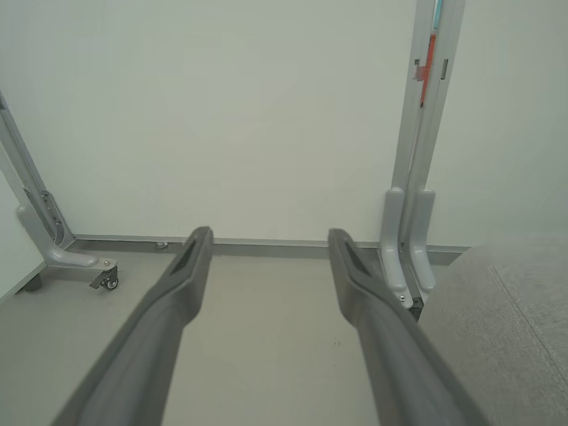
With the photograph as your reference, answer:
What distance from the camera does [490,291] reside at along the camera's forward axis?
1.019 ft

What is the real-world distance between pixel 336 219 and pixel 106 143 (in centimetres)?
61.5

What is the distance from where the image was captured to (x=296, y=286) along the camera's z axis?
74.8 cm

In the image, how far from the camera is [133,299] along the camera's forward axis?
725 mm

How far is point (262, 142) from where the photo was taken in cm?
65.8

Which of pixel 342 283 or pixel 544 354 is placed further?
pixel 544 354

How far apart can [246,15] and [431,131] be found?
0.433 meters

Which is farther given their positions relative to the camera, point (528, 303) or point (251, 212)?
point (251, 212)

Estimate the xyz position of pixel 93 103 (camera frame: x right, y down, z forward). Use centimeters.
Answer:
(-45.0, -25.9, 63.9)

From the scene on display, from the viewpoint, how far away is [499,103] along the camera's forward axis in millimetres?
573

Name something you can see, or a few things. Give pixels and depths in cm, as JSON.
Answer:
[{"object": "seat", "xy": [531, 332], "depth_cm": 25.6}, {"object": "upright post", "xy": [406, 249], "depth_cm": 72.9}]

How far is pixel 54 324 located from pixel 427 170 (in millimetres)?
962

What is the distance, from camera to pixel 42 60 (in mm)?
594

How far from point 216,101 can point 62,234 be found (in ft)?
2.148

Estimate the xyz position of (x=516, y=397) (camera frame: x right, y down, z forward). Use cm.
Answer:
(18.4, 14.6, 23.5)

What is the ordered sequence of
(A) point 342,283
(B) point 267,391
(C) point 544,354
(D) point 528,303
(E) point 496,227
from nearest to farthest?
(A) point 342,283 < (C) point 544,354 < (D) point 528,303 < (B) point 267,391 < (E) point 496,227

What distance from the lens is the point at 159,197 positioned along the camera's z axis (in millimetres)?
758

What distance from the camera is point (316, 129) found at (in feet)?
2.082
